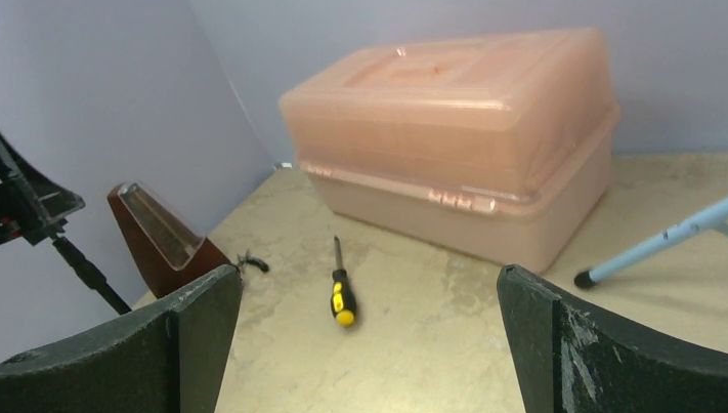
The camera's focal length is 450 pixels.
Q1. Tell me the distance from the viewpoint to the stand leg at (689, 225). Round it.
A1. I'd estimate 32 centimeters.

Q2. If I'm looking through this camera, how far away is the spot at (221, 303)? Round it.
A2. It's about 13 centimeters away.

Q3. Of the two, the spot at (615, 362) and the spot at (420, 211), which is closest to the camera?
A3. The spot at (615, 362) is nearer.

Q4. Check whether the spot at (537, 12) lies at a greater depth than the spot at (212, 245). Reply YES or NO.
A4. NO

Q5. How far is the stand leg at (689, 225) away from the spot at (221, 303)? Round it.
A5. approx 34 centimeters

Q6. What's the camera's distance to the spot at (197, 274)? Round it.
A6. Looks like 68 centimeters.

Q7. How much distance separates the camera from the spot at (270, 252)? Round it.
A7. 74 centimeters, roughly.

